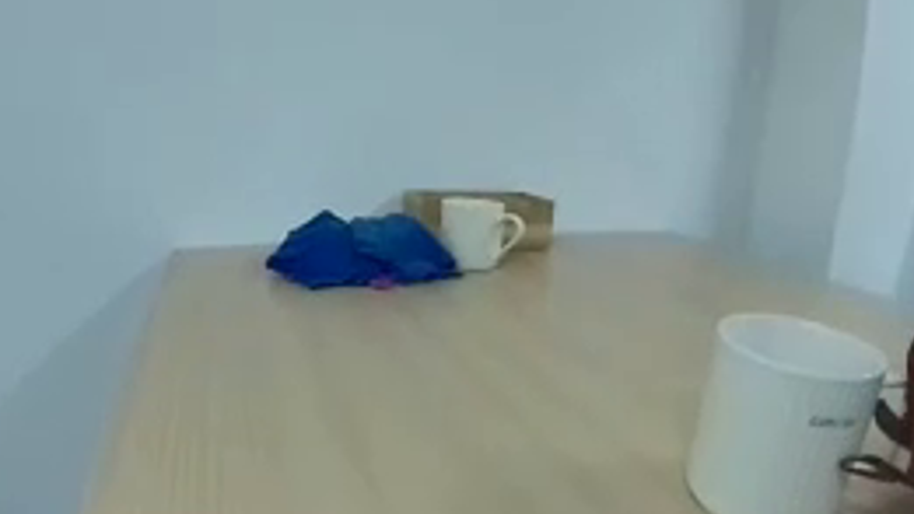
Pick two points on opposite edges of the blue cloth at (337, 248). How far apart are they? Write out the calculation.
Real span ≈ 20.8 cm
Opposite edges: (270, 253), (438, 243)
Span in the image = √((438 - 270)² + (253 - 243)²) = 168 px
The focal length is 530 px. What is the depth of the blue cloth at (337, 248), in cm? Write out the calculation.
Distance = focal length · real span / span in the image = 530 · 20.8 / 168 = 65.6 cm
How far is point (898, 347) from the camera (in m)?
0.533
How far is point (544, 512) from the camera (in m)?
0.261
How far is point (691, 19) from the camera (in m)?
1.064
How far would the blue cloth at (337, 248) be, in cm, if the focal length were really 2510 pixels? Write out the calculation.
Distance = focal length · real span / span in the image = 2510 · 20.8 / 168 = 310.8 cm
